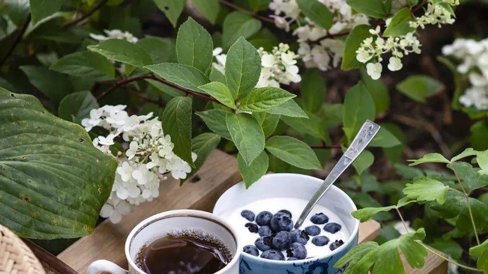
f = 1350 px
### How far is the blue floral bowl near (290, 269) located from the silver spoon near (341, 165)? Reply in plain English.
Straight line: 101 millimetres.

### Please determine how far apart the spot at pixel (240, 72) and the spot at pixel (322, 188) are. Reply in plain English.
110 millimetres

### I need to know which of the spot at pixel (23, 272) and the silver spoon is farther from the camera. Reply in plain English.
The silver spoon, it's more distant.

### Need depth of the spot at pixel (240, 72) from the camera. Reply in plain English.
Its depth is about 1014 millimetres.

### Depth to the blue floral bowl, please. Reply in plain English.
Maybe 981 millimetres.

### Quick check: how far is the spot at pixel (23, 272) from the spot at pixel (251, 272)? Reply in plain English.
It comes to 195 millimetres.

